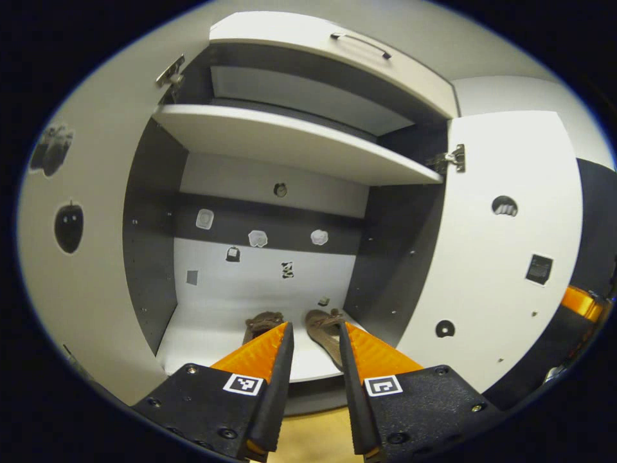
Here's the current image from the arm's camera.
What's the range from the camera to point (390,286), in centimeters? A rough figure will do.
~45 cm.
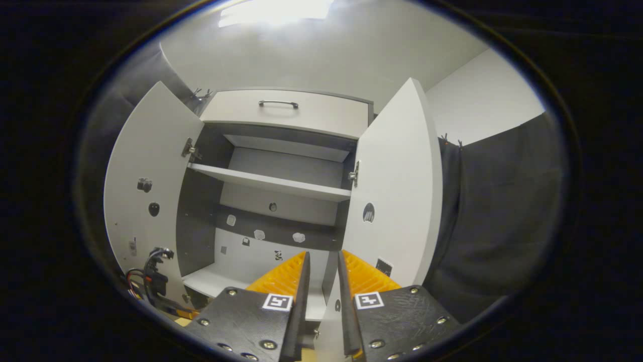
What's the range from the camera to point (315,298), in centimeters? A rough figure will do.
~49 cm.
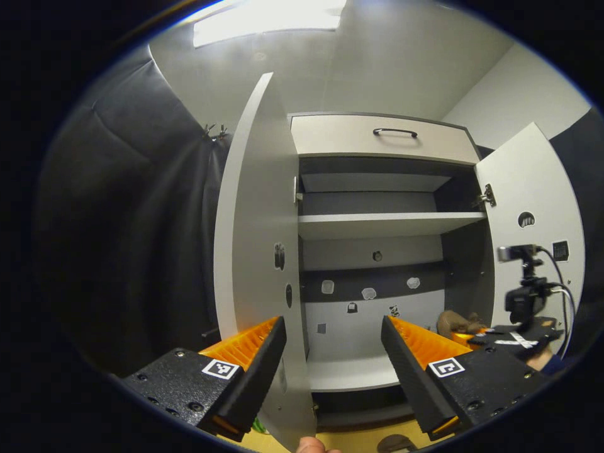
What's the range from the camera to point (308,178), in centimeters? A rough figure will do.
~53 cm.
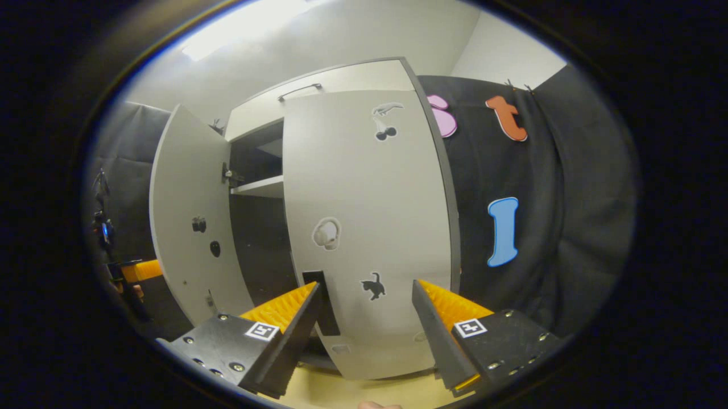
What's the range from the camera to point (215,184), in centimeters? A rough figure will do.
~33 cm.
